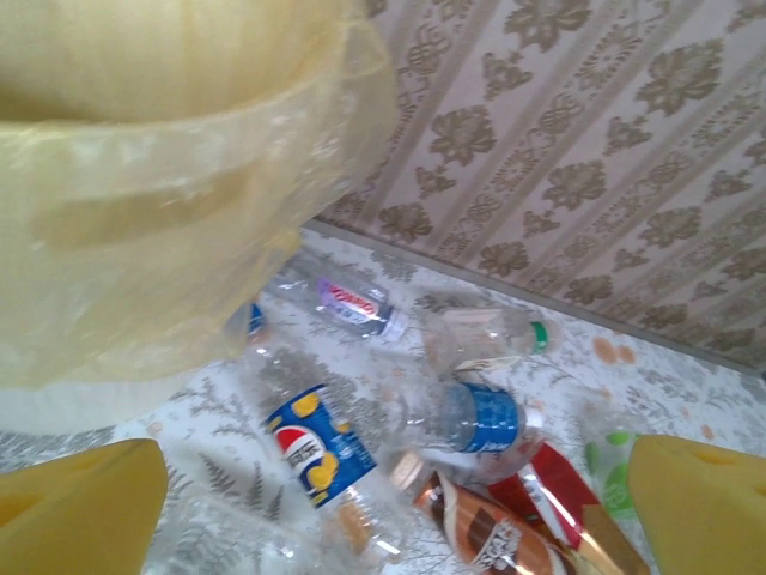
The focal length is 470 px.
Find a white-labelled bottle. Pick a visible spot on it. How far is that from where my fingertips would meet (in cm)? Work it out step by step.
Where the fingertips would meet: at (396, 458), depth ~ 9.4 cm
White-labelled bottle: at (467, 338), depth ~ 46.5 cm
Forward = object depth - fingertip depth = 46.5 - 9.4 = 37.1 cm
Right of the fingertips ~ 7.8 cm
Down from the fingertips ~ 1.6 cm
Total distance = sqrt(forward**2 + right**2 + down**2) = sqrt(37.1**2 + 7.8**2 + 1.6**2) = 37.9 cm
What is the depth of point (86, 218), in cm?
13.8
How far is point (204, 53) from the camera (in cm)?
32.0
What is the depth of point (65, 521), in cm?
6.7
